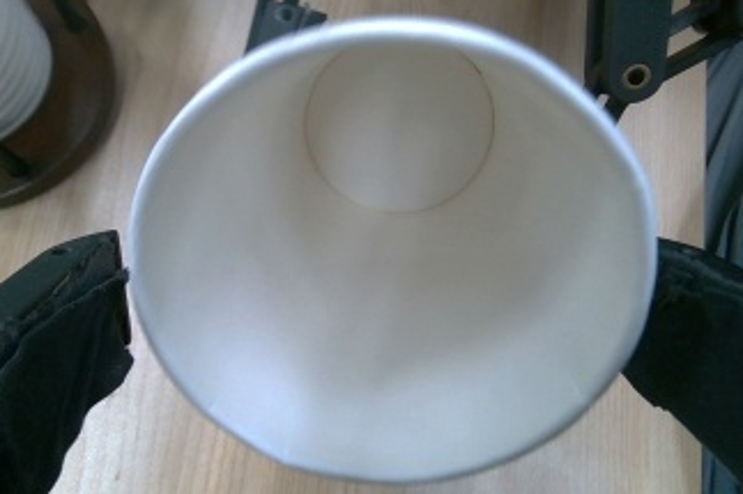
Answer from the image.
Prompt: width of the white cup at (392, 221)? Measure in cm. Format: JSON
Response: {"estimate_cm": 7.0}

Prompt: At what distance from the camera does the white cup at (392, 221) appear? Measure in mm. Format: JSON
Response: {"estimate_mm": 140}

